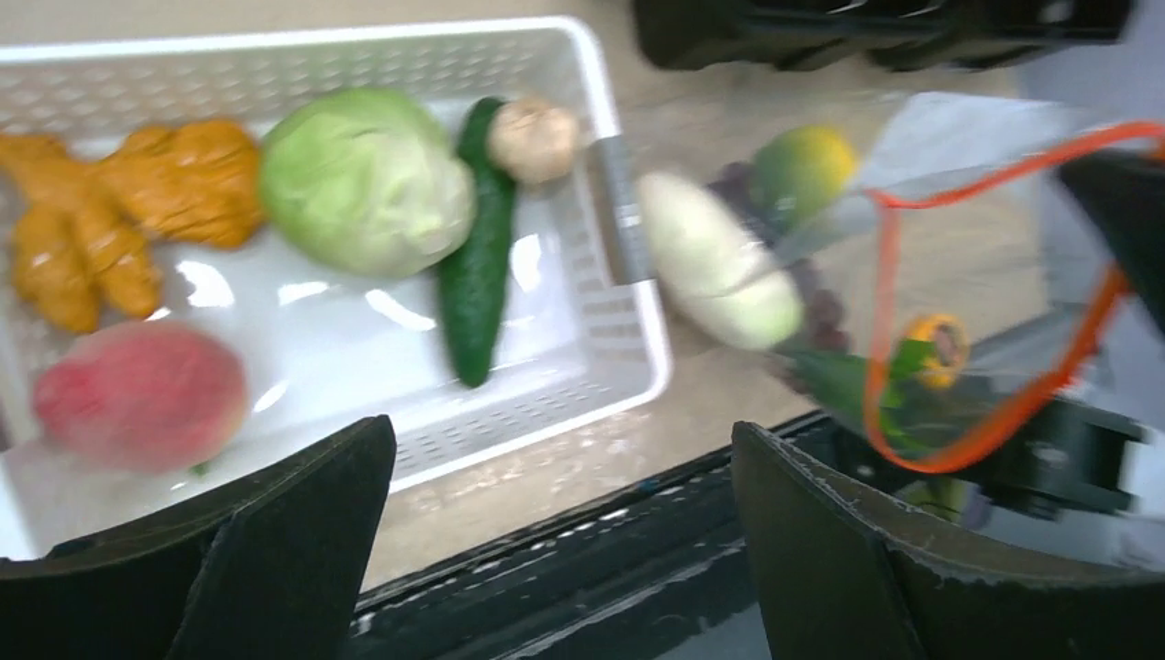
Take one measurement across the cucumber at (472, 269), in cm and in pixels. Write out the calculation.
Physical size ≈ 16.6 cm
Endpoints: (460, 380), (493, 97)
Apparent size = √((493 - 460)² + (380 - 97)²) = 285 px
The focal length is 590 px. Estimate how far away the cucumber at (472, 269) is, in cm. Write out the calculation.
Distance = focal length · physical size / apparent size = 590 · 16.6 / 285 = 34.4 cm
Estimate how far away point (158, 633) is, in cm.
6.6
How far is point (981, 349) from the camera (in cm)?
27.7
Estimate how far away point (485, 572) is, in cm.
37.4
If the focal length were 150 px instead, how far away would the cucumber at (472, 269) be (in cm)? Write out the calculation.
Distance = focal length · physical size / apparent size = 150 · 16.6 / 285 = 8.7 cm
